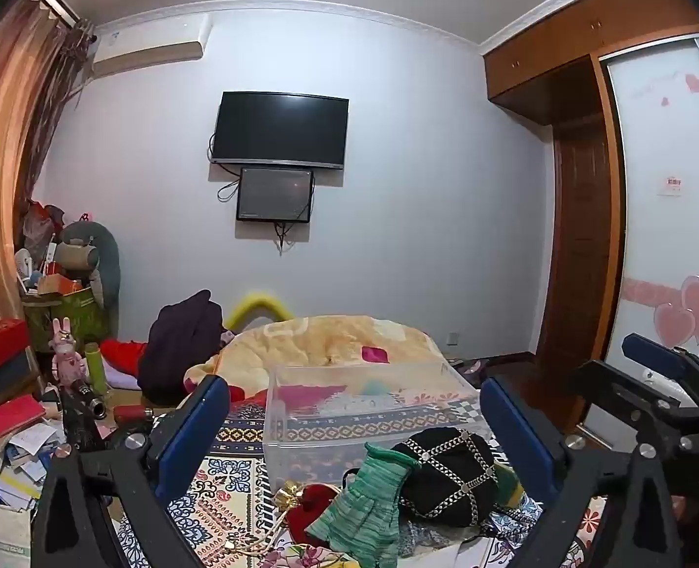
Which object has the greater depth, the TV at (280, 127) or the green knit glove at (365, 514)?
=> The TV
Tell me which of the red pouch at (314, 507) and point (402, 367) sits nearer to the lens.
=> The red pouch at (314, 507)
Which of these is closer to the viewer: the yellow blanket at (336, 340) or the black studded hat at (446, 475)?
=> The black studded hat
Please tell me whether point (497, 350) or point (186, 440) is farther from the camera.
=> Point (497, 350)
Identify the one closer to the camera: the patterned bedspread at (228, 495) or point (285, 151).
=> The patterned bedspread at (228, 495)
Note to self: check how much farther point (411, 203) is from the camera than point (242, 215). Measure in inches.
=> Around 11.2 in
